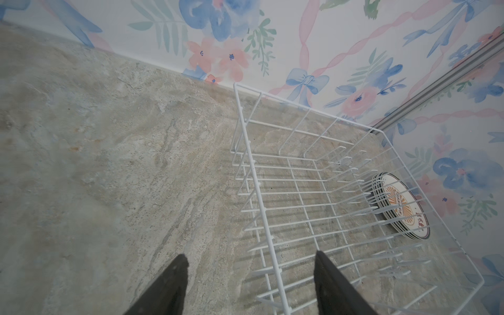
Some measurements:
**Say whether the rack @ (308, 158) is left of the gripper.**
No

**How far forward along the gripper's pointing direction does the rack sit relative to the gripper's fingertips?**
Approximately 34.7 cm.

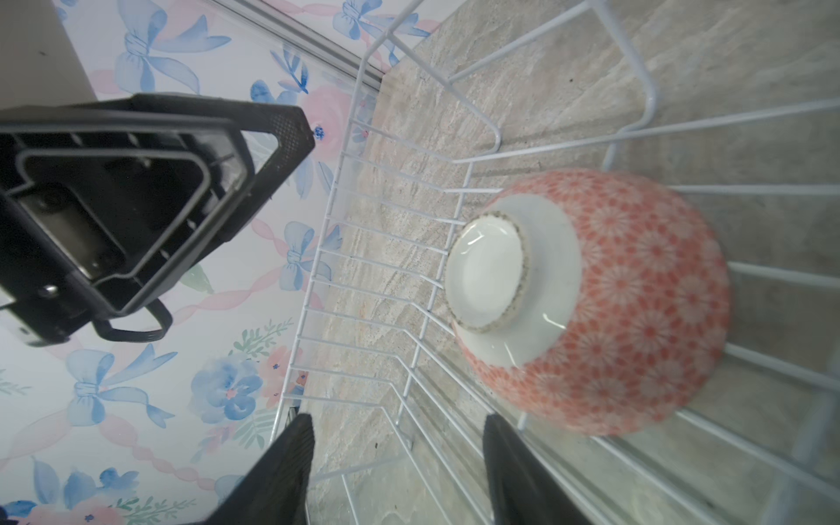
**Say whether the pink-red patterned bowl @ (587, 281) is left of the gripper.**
No

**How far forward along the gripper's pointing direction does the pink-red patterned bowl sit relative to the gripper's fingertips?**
Approximately 2.1 cm.

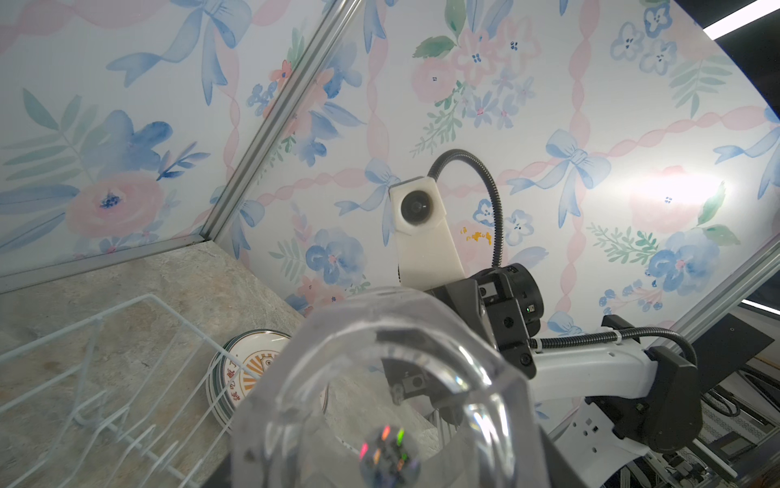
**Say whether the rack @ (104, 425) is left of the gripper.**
Yes

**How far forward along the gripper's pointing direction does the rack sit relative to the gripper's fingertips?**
Approximately 11.9 cm.

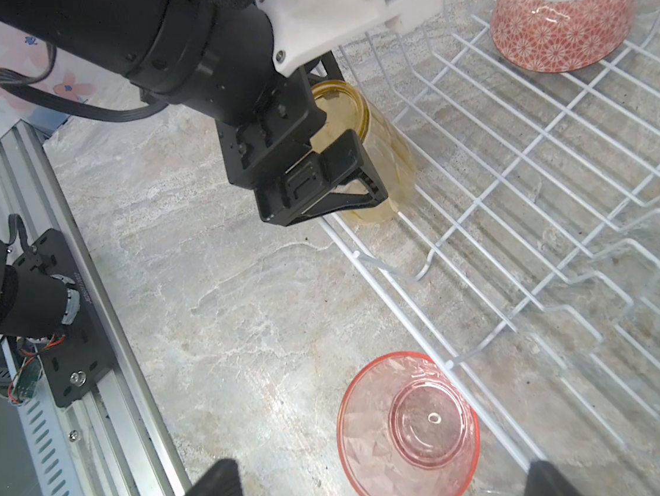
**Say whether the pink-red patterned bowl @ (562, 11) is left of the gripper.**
No

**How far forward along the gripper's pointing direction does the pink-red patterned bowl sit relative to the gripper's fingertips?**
Approximately 28.6 cm.

